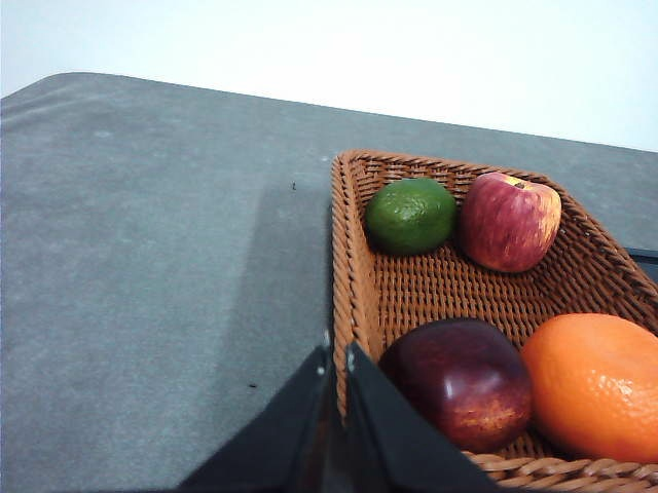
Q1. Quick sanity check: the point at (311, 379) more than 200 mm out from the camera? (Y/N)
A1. N

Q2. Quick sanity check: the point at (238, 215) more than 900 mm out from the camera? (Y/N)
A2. N

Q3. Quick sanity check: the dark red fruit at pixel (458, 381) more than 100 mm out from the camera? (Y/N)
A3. Y

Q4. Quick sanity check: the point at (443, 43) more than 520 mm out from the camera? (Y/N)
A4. Y

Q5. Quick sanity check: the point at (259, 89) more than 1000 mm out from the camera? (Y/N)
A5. N

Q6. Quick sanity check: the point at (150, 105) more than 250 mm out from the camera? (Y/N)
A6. Y

